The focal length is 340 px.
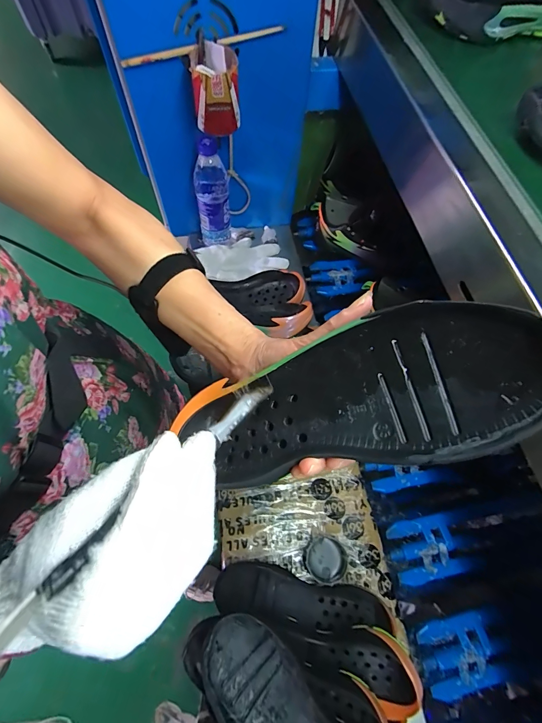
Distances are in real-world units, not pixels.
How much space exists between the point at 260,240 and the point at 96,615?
0.730m

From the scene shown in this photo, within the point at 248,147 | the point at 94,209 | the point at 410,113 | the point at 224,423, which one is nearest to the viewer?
the point at 224,423

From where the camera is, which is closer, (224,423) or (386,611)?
(224,423)

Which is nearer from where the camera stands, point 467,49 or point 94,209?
point 94,209

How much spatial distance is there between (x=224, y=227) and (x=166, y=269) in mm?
428

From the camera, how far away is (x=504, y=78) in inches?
18.44

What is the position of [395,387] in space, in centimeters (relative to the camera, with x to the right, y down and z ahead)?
(8.1, 1.7, 22.0)

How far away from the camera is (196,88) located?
0.476 meters

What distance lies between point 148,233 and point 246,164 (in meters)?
0.410

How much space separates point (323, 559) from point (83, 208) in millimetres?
539

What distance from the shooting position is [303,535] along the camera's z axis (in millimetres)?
523

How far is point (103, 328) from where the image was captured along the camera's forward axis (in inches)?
17.89

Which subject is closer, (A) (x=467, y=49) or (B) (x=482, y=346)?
(B) (x=482, y=346)

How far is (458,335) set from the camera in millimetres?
198

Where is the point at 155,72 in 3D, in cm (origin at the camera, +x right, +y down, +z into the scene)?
(-16.9, -42.4, 49.7)

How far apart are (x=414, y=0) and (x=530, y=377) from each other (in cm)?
58.0

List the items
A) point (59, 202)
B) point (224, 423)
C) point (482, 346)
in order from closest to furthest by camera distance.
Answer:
point (482, 346), point (224, 423), point (59, 202)

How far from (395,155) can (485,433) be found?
372 millimetres

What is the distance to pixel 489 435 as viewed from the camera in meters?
0.178

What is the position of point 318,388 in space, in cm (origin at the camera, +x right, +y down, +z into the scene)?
(3.4, 2.0, 24.5)

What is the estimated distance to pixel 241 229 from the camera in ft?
2.502

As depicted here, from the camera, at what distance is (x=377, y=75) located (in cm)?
42.3

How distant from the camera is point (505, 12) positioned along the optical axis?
0.411 m
